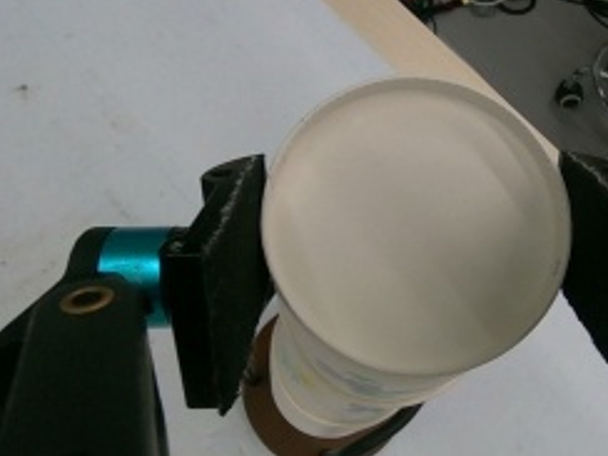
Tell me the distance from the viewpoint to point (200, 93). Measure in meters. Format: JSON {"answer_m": 0.438}
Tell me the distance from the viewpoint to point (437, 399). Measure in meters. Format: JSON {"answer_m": 0.349}
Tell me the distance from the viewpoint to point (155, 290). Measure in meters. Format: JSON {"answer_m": 0.084}
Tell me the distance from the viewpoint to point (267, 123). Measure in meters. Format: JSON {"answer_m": 0.429}
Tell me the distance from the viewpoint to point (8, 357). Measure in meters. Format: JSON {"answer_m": 0.073}
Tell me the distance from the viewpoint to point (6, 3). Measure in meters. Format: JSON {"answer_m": 0.465}
